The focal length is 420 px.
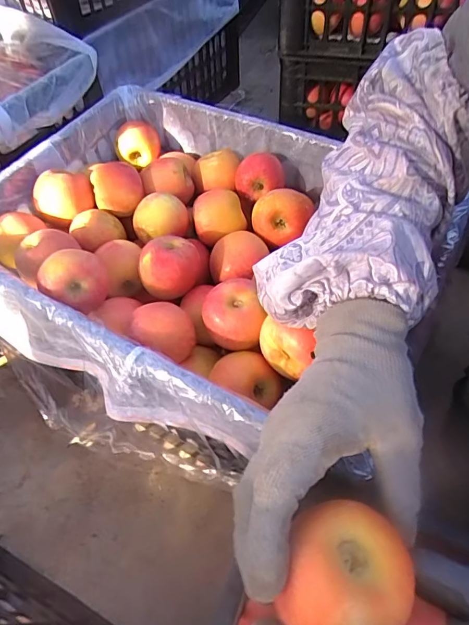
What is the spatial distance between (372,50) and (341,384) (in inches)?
22.99

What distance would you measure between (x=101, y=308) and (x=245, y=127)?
302 millimetres

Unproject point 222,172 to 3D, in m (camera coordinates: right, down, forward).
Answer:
(-0.016, -0.184, 0.548)

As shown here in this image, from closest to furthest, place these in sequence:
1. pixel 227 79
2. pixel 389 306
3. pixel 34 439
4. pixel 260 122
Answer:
1. pixel 389 306
2. pixel 260 122
3. pixel 34 439
4. pixel 227 79

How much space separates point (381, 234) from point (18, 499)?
0.56m

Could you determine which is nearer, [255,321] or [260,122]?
[255,321]

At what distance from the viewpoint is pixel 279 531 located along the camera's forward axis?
0.614 feet

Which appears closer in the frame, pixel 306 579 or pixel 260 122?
pixel 306 579

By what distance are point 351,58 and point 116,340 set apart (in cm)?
56.1

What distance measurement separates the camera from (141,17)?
2.568 ft

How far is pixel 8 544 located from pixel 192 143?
580mm

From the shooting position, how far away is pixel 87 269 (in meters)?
0.40

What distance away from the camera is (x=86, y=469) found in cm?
56.8

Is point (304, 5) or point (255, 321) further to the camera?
point (304, 5)

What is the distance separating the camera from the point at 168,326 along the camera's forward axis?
0.37 m

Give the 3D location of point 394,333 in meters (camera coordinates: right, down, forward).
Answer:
(0.096, 0.013, 0.253)

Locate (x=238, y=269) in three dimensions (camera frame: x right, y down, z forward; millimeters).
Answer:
(5, -48, 463)

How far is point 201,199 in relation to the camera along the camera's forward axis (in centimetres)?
50.3

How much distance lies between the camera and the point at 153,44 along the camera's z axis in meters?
0.83

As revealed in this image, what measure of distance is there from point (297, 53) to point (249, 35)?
97.8 cm

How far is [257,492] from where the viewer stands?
198mm

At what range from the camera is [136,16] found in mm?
769

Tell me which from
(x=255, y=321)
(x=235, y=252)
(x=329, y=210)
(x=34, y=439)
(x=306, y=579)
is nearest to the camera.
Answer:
(x=306, y=579)
